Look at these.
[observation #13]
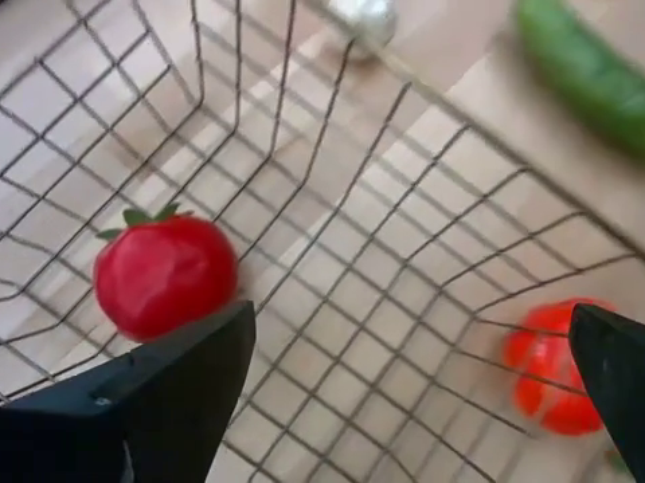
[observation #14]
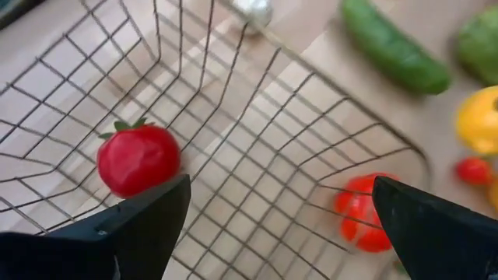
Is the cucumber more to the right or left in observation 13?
right
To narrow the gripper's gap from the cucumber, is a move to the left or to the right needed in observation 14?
right
